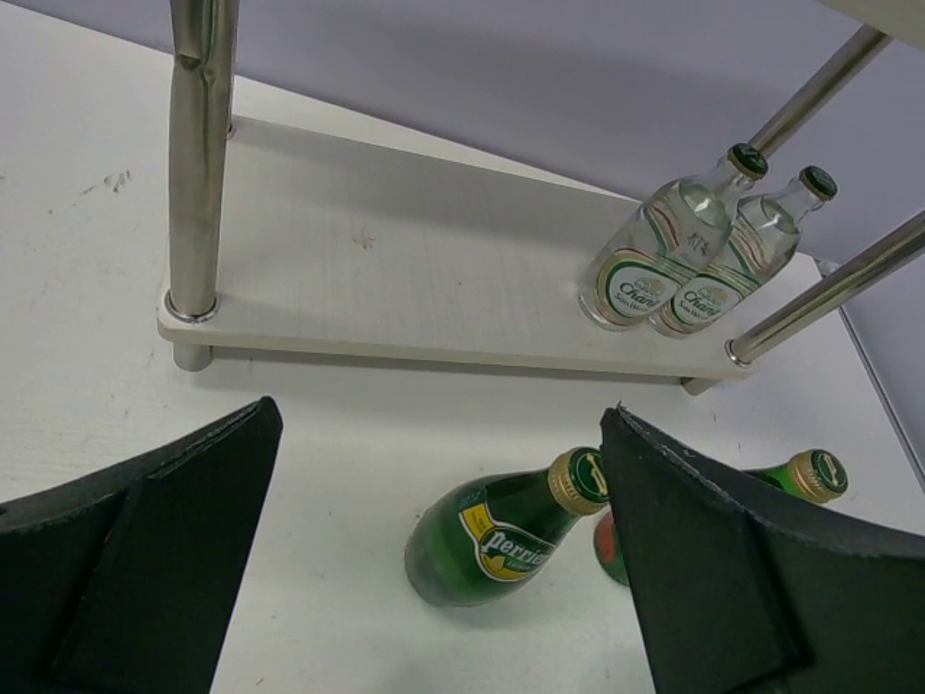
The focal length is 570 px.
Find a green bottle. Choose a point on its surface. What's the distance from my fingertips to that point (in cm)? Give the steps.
Where the fingertips would meet: pixel (437, 418), depth ≈ 14.9 cm
Green bottle: pixel (483, 541), depth ≈ 28.8 cm
Forward = object depth − fingertip depth = 28.8 − 14.9 = 13.9 cm
Right of the fingertips ≈ 1.8 cm
Down from the fingertips ≈ 7.9 cm
Total distance = √(forward² + right² + down²) = √(13.9² + 1.8² + 7.9²) = 16.1 cm
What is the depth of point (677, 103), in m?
0.601
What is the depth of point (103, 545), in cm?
7.8
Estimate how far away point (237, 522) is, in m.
0.124
